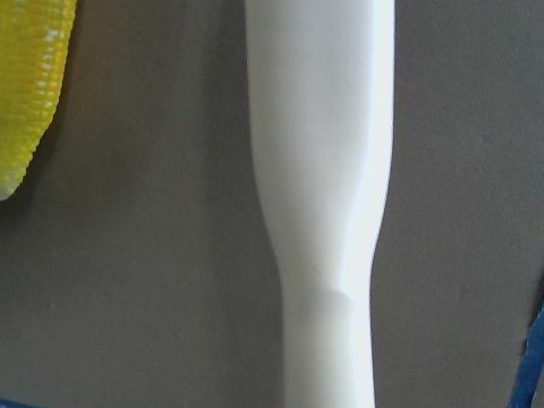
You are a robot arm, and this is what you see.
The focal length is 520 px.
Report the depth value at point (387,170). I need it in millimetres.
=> That's 134 mm.
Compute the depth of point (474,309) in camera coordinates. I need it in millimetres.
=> I'd say 240 mm.
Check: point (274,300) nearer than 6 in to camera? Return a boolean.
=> False
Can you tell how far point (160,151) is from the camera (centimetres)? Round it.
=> Close to 25 cm.
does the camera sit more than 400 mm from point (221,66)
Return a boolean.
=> False
